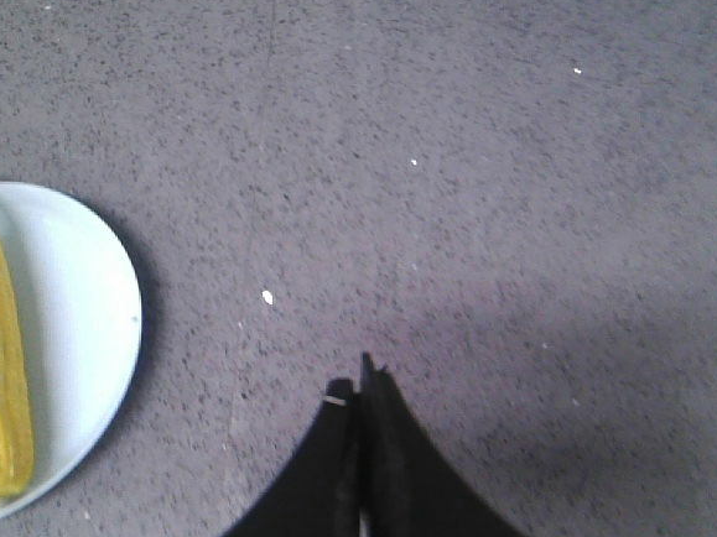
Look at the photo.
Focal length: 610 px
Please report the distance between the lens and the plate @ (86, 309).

The camera sees the plate @ (86, 309) at a depth of 13.1 in.

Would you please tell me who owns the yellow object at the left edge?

I can't tell from the photo.

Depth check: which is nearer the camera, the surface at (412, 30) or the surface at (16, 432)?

The nearer to the camera, of the surface at (412, 30) and the surface at (16, 432), is the surface at (16, 432).

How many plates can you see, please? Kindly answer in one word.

One

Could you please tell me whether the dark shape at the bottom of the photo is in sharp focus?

No, the dark shape at the bottom looks blurry.

